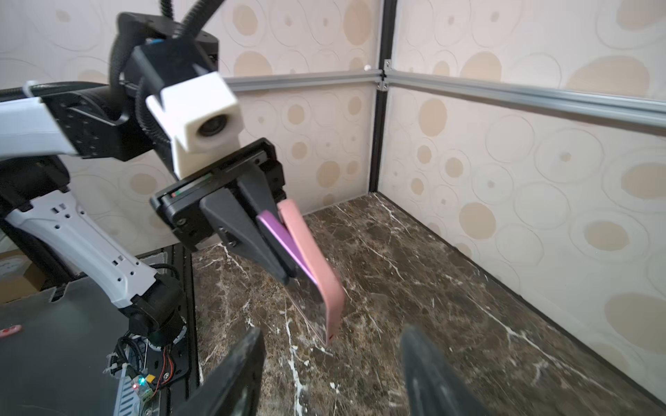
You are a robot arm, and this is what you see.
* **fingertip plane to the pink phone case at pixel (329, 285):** 2.8 centimetres
